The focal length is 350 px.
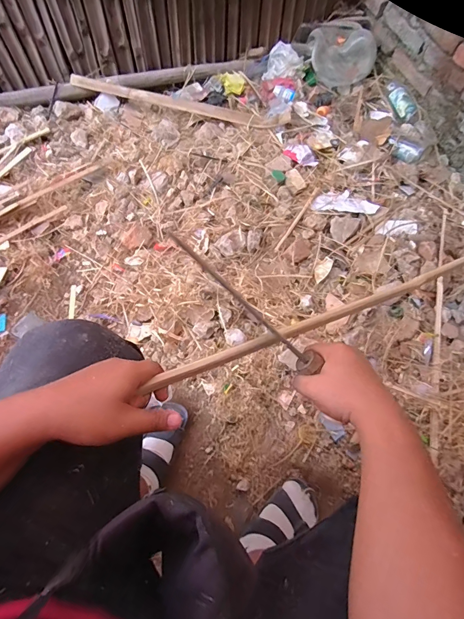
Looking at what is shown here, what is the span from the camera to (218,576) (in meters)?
0.29

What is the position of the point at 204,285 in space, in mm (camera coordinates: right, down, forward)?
(-69, -60, 863)

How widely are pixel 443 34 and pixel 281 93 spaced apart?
19.26 inches

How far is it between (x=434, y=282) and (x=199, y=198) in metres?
0.67

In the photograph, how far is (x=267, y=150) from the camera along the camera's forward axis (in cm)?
110.1

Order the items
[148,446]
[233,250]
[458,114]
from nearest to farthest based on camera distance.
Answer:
[148,446] < [233,250] < [458,114]

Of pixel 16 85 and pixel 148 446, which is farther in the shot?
pixel 16 85

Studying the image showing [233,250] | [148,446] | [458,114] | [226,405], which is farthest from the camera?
[458,114]

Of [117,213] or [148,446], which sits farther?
[117,213]

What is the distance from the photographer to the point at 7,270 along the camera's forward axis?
35.96 inches

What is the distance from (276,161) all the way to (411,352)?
2.181 feet

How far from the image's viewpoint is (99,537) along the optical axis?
290 millimetres

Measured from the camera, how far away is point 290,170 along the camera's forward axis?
41.07 inches

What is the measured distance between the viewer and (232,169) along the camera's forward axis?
3.519ft

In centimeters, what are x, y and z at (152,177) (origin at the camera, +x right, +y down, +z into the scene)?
(-24.0, -39.7, 105.3)

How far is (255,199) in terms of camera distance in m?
1.02

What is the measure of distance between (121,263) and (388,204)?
2.561ft

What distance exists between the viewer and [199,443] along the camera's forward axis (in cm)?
75.6

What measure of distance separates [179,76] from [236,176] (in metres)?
0.50

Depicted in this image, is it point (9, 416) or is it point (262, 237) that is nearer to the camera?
point (9, 416)

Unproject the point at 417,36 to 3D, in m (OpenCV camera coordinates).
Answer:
(0.595, -0.874, 1.120)

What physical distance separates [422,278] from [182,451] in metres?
0.57

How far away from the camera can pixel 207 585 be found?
0.29 m
